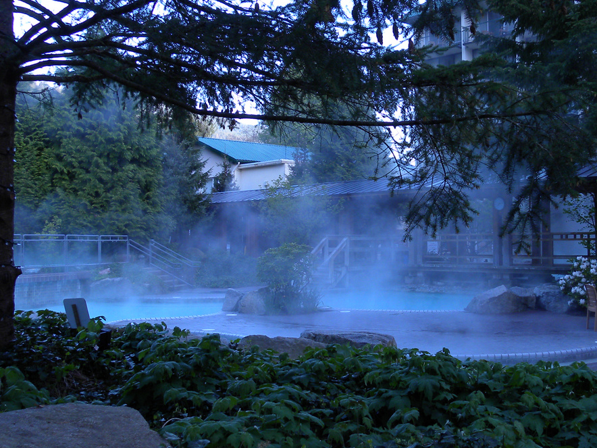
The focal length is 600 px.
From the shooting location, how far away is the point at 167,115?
558 cm

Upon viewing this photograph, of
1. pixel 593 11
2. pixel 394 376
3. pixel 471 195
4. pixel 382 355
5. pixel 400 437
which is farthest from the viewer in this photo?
pixel 471 195

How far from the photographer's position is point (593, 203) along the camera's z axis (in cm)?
1492

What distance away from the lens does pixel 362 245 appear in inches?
807

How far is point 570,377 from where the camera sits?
3246 millimetres

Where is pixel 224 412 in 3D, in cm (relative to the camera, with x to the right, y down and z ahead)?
(-37, 97, 311)

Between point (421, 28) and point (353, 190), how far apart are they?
15501 mm

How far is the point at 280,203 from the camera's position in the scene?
2002cm

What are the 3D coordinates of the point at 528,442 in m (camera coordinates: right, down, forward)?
(0.96, 0.92, 2.40)

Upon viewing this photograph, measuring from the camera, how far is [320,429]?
3089 millimetres

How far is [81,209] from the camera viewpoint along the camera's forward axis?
1918 cm

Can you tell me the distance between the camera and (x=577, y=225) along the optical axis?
18223mm

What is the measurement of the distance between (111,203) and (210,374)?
665 inches

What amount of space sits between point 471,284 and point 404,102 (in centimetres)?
1439

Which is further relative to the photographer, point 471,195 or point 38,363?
point 471,195

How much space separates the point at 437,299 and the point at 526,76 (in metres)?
9.05

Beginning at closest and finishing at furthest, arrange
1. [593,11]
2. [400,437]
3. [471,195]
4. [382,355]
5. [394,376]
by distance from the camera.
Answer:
[400,437]
[394,376]
[382,355]
[593,11]
[471,195]

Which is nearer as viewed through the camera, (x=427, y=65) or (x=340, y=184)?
(x=427, y=65)

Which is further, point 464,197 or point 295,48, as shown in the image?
point 464,197

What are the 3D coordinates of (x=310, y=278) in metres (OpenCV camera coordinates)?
(0.29, 1.15, 12.66)

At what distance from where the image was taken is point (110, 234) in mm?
19636

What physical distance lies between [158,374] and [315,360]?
3.31ft

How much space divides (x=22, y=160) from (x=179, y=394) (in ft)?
57.3
